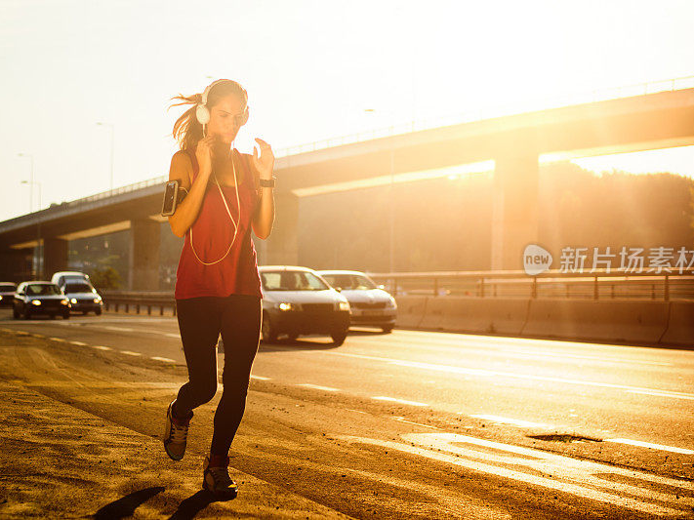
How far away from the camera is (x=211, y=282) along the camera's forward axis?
438cm

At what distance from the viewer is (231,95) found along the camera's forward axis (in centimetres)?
456

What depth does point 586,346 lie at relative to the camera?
18.1 m

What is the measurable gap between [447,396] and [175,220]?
19.3 ft

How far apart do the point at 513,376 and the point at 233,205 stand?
27.0ft

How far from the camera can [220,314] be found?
14.6ft

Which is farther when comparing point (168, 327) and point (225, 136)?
point (168, 327)

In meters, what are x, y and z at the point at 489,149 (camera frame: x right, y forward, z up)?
(7.77, 51.61, 6.01)

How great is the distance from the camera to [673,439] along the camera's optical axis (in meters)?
7.06

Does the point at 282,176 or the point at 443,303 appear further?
the point at 282,176

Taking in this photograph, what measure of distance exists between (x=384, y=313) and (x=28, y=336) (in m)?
8.00

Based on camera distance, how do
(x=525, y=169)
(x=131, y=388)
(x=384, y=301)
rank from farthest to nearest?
(x=525, y=169) > (x=384, y=301) > (x=131, y=388)

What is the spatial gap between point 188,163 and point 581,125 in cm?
4281

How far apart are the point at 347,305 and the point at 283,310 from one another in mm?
1317

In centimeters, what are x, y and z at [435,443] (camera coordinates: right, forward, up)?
(62, 657, -127)

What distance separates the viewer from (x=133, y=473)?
4764 millimetres

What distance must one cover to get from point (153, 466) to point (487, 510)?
1.74 m

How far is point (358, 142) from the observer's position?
57.8 metres

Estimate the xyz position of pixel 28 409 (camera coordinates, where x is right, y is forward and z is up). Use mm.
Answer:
(-2370, 7061, -1112)

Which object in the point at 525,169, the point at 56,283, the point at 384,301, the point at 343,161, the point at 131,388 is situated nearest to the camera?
the point at 131,388

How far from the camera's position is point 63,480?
4.51 meters

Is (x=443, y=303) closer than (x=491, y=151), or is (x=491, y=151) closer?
(x=443, y=303)

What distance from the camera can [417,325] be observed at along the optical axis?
27.0 m
